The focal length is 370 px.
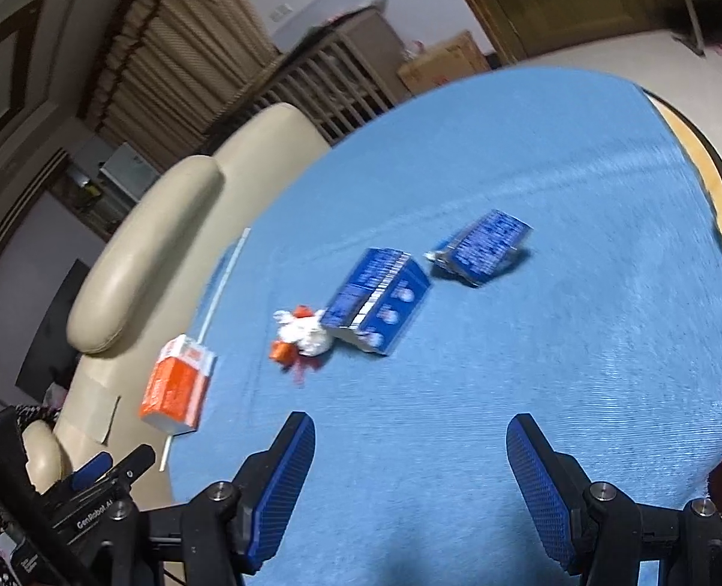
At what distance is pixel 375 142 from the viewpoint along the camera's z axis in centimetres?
65.2

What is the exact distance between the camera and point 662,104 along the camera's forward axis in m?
0.263

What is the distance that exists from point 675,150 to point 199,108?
3.805 m

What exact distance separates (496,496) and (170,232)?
0.749 meters

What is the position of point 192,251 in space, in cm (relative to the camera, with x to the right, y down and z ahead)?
(-37.6, -9.6, 75.8)

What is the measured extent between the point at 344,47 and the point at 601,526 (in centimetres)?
220.1

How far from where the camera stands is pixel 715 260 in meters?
0.158

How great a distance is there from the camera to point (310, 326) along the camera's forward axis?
0.345m

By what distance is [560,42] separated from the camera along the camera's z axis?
176.9 cm

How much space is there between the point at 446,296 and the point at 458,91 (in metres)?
0.480

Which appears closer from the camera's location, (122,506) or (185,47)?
(122,506)

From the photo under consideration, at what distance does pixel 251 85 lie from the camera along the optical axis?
6.732ft

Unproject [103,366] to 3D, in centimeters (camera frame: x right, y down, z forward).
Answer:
(-51.9, 13.3, 59.3)

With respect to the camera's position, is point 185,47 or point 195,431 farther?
point 185,47

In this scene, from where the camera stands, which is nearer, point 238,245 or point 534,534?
point 534,534

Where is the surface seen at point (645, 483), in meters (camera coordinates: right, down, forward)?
(0.144, 0.097, 0.128)

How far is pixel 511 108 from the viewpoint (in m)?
0.438

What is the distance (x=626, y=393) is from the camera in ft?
0.538

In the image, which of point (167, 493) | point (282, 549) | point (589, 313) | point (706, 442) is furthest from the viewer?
point (167, 493)

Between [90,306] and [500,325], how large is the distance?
72.0 cm

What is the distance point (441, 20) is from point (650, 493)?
2686mm

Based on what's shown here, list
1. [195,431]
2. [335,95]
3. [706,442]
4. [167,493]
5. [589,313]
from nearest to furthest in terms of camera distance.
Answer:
1. [706,442]
2. [589,313]
3. [195,431]
4. [167,493]
5. [335,95]

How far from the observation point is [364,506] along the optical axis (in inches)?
9.25
